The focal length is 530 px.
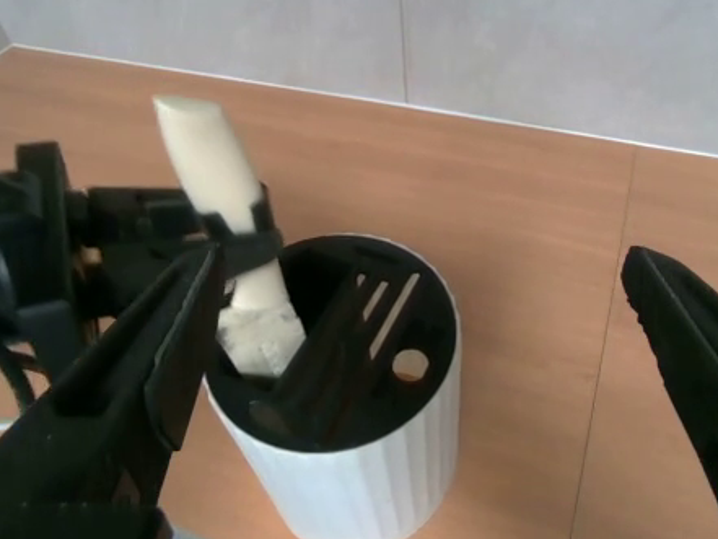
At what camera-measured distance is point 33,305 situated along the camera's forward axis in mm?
207

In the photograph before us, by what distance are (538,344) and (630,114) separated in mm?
325

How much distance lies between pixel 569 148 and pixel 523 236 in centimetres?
14.9

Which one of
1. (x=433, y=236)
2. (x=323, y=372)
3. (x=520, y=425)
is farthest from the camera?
(x=433, y=236)

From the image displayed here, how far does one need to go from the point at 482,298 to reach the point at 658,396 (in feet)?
0.630

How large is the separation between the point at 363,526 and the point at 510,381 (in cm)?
21.3

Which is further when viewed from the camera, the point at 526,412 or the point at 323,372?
the point at 526,412

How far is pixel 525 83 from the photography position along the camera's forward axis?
2.152 ft

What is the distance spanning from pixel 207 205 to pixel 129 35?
31.29 inches

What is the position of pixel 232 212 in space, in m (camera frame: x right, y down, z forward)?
(-0.058, -0.026, 0.246)

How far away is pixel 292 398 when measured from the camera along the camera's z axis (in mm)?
286

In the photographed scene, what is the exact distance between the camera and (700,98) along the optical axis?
1.905 feet

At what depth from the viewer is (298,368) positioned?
293 mm

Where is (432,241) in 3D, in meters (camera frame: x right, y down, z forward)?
(0.088, -0.033, 0.634)

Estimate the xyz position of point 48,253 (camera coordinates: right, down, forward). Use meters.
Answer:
(-0.126, -0.007, 0.220)

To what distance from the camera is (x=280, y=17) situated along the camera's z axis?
733 millimetres

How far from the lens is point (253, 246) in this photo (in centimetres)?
25.1

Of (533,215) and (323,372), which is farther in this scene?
(533,215)

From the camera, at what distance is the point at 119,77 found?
3.080 ft

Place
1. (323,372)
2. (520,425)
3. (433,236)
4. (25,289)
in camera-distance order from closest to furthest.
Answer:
1. (25,289)
2. (323,372)
3. (520,425)
4. (433,236)

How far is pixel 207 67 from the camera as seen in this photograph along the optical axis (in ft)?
2.849

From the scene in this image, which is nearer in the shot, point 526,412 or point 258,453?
point 258,453

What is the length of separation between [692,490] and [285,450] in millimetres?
345
